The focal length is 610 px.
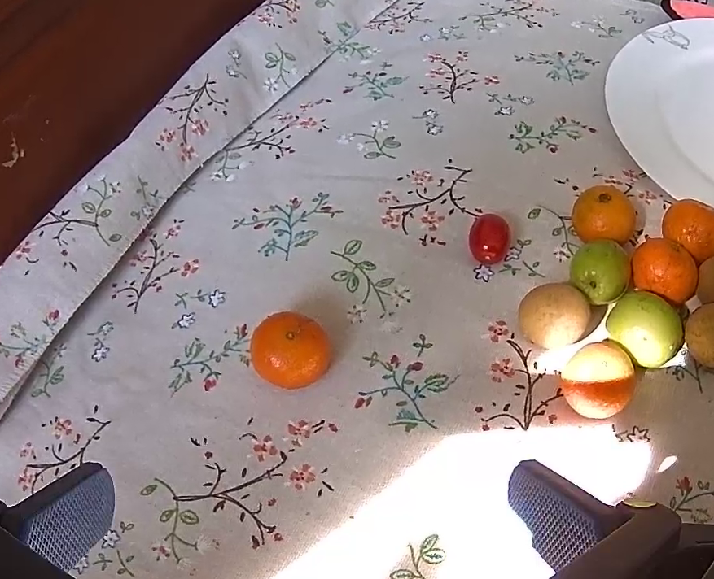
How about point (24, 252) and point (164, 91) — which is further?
point (164, 91)

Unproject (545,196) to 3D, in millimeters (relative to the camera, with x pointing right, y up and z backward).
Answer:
(98, 49, -304)

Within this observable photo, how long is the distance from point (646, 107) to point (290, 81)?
233mm

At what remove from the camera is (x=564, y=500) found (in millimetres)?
112

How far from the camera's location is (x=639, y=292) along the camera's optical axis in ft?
0.779

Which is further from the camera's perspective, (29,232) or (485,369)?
(29,232)

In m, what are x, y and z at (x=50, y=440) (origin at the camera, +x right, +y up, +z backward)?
(-0.147, -0.072, -0.259)

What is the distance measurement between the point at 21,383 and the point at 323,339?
6.41 inches

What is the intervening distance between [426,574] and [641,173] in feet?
0.792

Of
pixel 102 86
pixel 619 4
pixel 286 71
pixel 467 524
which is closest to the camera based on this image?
pixel 467 524

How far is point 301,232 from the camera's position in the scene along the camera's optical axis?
0.313 m

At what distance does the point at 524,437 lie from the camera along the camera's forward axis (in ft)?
0.765

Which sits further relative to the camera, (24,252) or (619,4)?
(619,4)

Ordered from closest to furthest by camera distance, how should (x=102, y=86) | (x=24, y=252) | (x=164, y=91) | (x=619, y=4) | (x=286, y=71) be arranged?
(x=24, y=252) < (x=102, y=86) < (x=164, y=91) < (x=286, y=71) < (x=619, y=4)

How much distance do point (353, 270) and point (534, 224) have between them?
0.094m

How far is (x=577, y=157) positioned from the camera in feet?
1.055

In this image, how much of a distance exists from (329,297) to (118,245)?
0.399 ft

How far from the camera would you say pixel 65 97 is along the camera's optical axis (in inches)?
11.72

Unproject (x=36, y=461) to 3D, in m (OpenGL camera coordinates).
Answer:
(-0.153, -0.082, -0.255)

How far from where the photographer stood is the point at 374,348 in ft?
0.878

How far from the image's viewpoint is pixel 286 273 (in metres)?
0.298

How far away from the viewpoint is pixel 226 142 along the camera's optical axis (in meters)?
0.367

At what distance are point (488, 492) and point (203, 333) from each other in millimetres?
152
